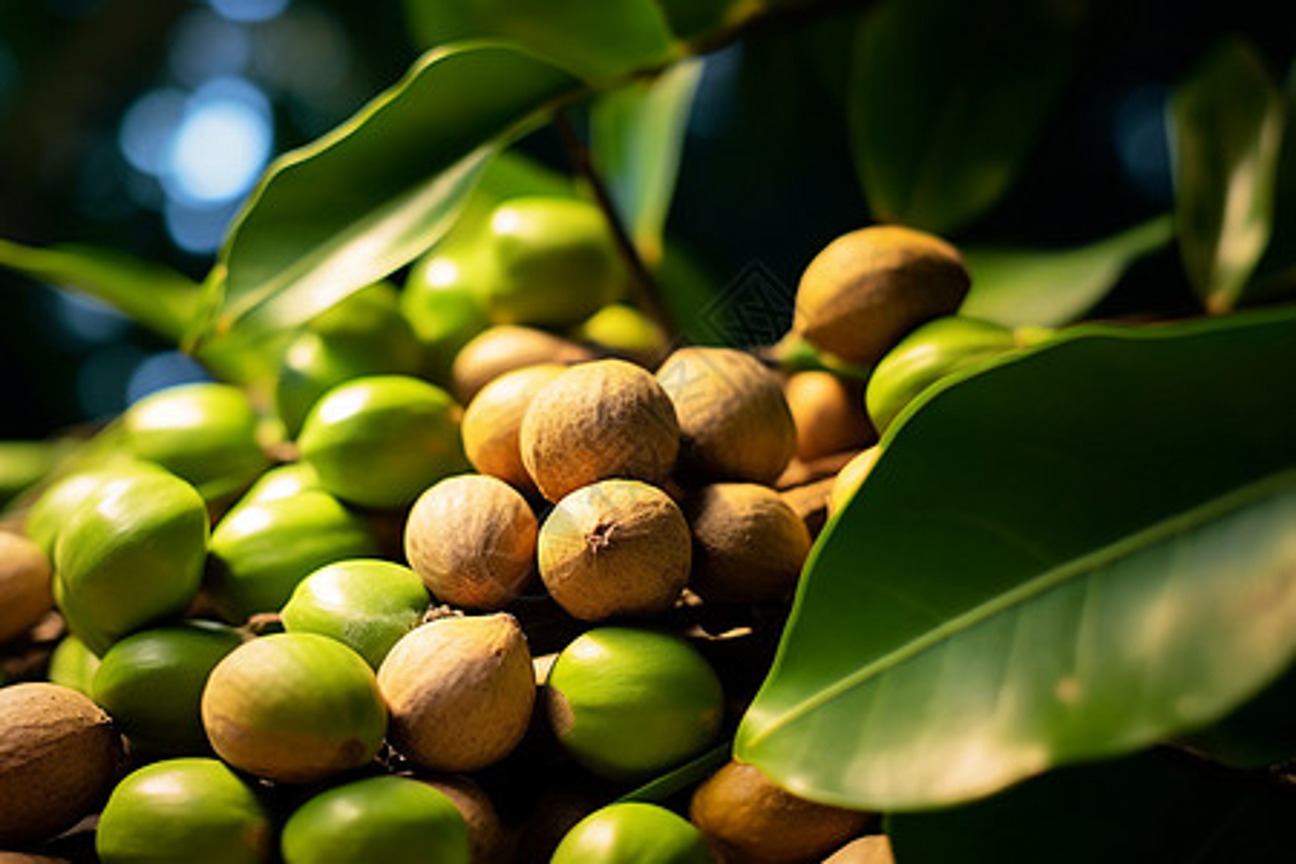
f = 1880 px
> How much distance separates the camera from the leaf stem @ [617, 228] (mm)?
346
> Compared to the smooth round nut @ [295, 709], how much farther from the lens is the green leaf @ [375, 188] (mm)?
71
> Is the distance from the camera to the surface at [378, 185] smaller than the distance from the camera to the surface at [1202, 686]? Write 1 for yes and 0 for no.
0
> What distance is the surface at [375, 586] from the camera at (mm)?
267
